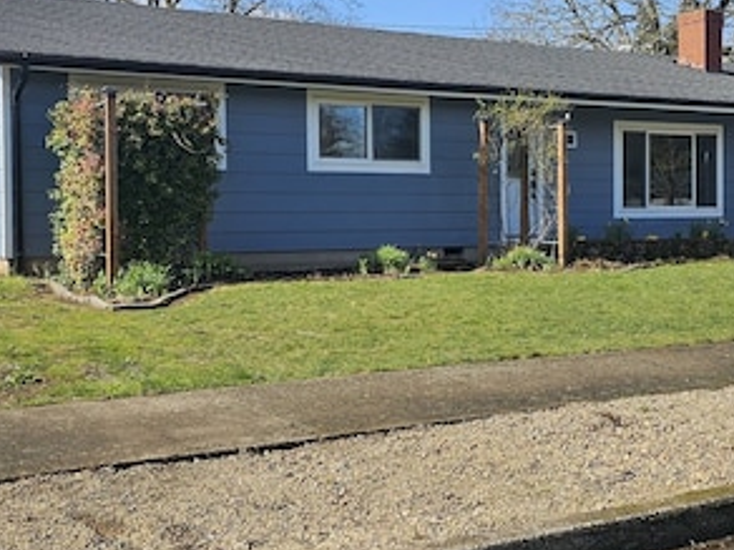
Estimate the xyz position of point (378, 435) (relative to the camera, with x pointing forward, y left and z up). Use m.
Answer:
(6.37, -0.07, -0.93)

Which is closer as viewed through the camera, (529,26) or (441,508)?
(441,508)

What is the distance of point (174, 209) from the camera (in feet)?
43.1

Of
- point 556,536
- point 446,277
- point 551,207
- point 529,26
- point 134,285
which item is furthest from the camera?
point 529,26

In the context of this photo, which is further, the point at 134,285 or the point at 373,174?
the point at 373,174

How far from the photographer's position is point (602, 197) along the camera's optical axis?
62.4ft

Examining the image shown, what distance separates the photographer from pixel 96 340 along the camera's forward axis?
9499 millimetres

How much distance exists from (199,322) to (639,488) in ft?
20.0

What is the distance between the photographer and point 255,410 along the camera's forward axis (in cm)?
698

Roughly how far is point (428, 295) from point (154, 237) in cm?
335

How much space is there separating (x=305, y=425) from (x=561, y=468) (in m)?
1.69

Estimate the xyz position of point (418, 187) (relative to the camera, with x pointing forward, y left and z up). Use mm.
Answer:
(17332, -826, 1401)

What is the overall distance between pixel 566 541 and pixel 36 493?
2488 mm

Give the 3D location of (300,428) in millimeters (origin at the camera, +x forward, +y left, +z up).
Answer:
(6516, 390, -907)

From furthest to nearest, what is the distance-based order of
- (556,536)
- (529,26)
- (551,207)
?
(529,26)
(551,207)
(556,536)

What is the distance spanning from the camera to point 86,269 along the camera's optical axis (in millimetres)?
12786

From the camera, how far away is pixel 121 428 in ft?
21.4

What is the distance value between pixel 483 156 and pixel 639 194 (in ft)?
15.2

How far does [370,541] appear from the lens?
447cm

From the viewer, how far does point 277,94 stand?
16142 millimetres

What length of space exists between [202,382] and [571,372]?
2.77m

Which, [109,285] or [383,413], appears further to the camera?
[109,285]

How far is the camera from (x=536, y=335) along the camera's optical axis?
10.1 meters
